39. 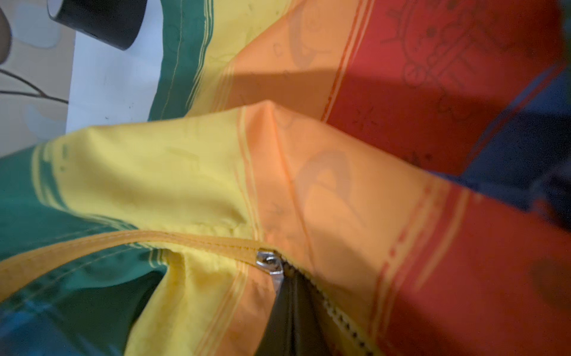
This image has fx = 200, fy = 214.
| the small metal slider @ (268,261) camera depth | 96 mm |
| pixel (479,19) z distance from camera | 67 mm |
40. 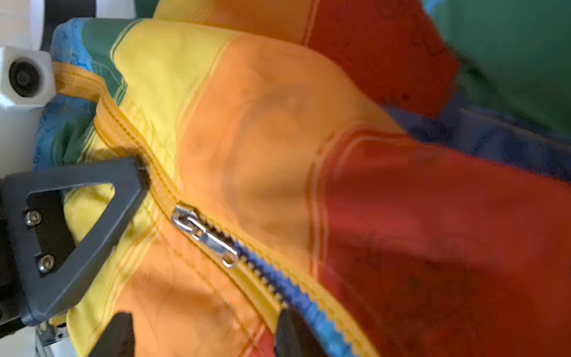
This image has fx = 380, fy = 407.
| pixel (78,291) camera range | 180 mm |
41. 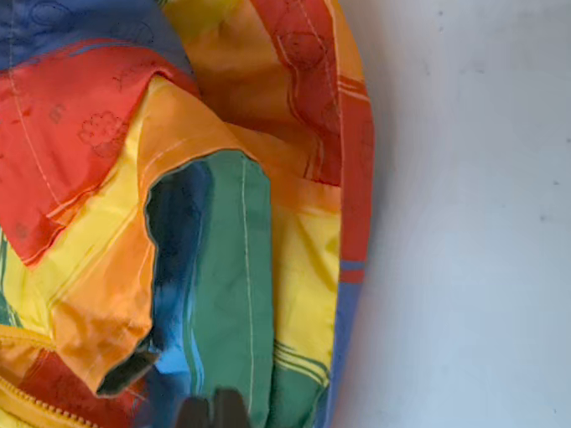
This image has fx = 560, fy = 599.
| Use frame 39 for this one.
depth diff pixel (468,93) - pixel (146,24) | -120 mm |
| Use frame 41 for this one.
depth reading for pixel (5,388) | 260 mm |
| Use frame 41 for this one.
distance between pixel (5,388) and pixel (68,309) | 76 mm |
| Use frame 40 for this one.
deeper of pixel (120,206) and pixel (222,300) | pixel (120,206) |
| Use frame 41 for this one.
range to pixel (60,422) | 247 mm |
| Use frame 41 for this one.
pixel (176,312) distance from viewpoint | 202 mm |
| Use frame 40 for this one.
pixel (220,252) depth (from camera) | 139 mm |
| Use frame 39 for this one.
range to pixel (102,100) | 242 mm |
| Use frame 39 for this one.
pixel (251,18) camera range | 122 mm |
